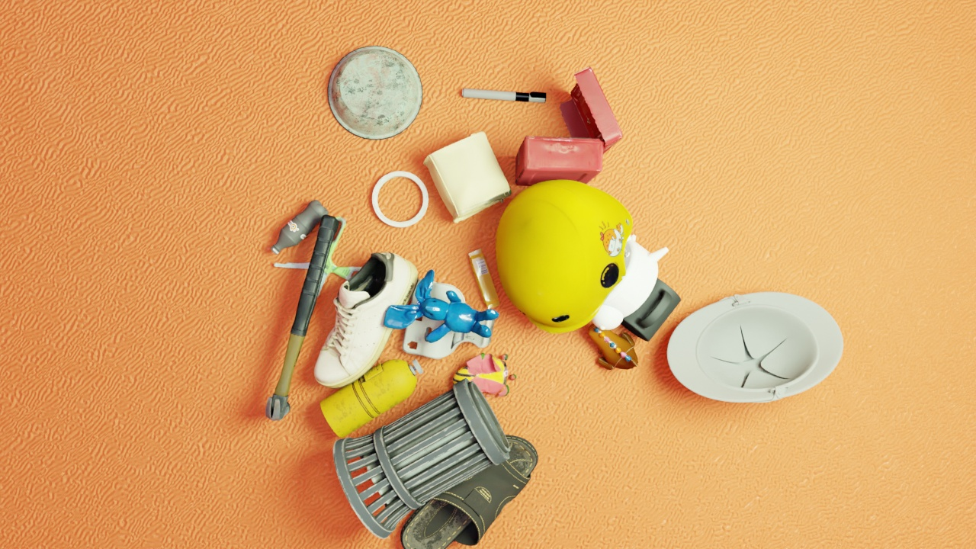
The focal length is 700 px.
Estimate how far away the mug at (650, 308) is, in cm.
113.2
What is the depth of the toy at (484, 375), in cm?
115.2
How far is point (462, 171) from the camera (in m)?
1.099
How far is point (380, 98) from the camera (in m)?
1.129
